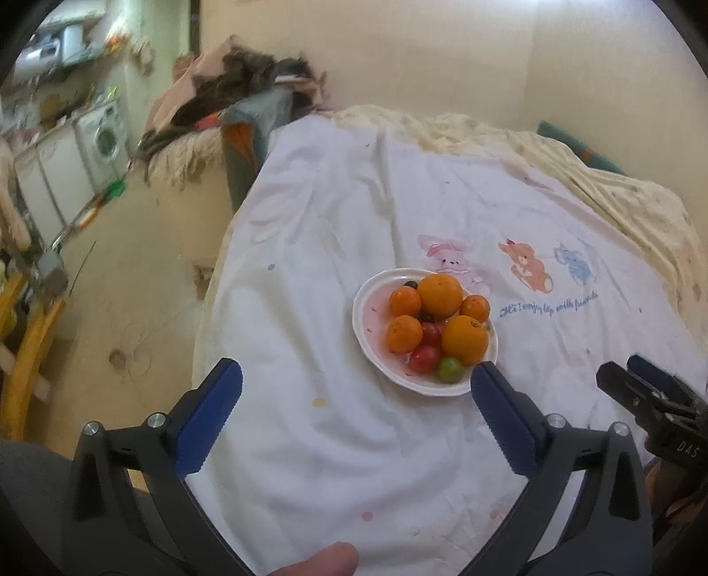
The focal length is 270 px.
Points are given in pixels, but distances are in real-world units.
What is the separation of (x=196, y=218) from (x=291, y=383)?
75.1cm

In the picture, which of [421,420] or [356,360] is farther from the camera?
[356,360]

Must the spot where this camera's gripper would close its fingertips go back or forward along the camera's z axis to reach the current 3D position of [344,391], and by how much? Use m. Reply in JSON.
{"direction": "forward", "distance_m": 0.132}

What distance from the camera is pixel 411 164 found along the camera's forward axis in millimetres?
666

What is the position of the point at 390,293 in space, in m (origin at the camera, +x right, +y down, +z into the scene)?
(0.048, 0.012, 0.375)

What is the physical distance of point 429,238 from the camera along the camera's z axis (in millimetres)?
478

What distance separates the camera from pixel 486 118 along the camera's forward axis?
144.9 cm

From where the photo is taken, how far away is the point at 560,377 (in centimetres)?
29.4

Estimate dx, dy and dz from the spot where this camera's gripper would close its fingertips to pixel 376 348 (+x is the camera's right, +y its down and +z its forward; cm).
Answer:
(2.5, 4.0, 18.3)

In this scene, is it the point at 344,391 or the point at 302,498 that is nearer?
the point at 302,498

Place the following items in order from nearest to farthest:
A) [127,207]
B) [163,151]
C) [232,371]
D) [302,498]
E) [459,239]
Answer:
1. [232,371]
2. [302,498]
3. [459,239]
4. [163,151]
5. [127,207]

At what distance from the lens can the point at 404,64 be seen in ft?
3.935

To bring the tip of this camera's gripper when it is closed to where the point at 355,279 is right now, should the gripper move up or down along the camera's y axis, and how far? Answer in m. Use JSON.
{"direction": "up", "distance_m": 0.042}

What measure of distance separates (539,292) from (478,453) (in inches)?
12.17

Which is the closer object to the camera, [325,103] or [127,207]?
[325,103]

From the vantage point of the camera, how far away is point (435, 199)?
0.569 metres

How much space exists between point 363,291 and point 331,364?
11.0 cm

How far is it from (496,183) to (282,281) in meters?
0.677

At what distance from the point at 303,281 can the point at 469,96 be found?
176.6 centimetres

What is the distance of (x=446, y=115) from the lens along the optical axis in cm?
101.1

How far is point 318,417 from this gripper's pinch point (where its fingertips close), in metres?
0.145

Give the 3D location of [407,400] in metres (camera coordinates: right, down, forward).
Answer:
(0.055, 0.124, 0.270)

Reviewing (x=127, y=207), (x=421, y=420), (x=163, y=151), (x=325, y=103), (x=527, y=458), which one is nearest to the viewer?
(x=527, y=458)

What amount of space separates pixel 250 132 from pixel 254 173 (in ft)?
0.270

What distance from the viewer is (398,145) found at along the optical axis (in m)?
0.729

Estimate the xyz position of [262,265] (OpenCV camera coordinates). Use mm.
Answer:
(-124, -25, 348)

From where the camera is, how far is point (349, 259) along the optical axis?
40.5cm
